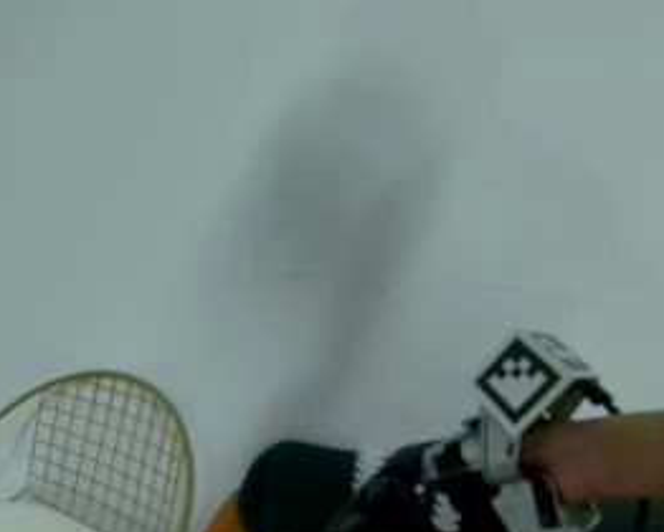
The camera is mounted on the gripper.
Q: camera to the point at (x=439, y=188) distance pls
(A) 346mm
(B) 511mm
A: (B) 511mm
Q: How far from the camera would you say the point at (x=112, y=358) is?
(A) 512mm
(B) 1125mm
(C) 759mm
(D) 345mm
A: (A) 512mm
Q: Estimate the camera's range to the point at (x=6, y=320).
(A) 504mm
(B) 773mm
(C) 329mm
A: (A) 504mm
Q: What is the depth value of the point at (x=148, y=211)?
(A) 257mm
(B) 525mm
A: (B) 525mm
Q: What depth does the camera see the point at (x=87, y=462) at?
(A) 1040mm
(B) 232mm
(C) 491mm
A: (C) 491mm
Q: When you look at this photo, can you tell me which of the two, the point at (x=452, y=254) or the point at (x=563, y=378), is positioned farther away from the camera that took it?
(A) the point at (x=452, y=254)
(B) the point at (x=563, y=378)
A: (A) the point at (x=452, y=254)
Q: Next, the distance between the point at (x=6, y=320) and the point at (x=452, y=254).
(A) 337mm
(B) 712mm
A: (B) 712mm
